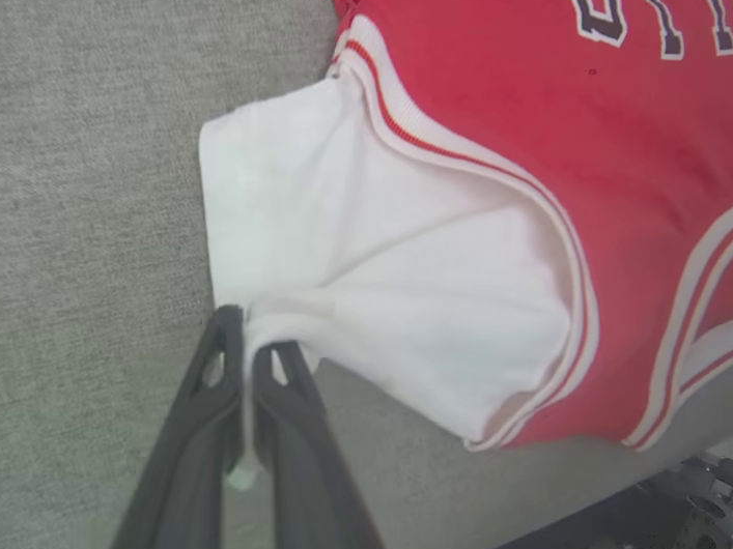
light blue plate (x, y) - No light blue plate visible.
white sleeve visible - Yes.
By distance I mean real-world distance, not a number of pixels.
point-to-point distance pixel x=462, y=13–pixel x=22, y=316 - 6.7 in.
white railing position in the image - Not in view.
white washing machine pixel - Can't see any white washing machine.
pixel x=468, y=537 to pixel x=712, y=374 straight line - 4.9 in.
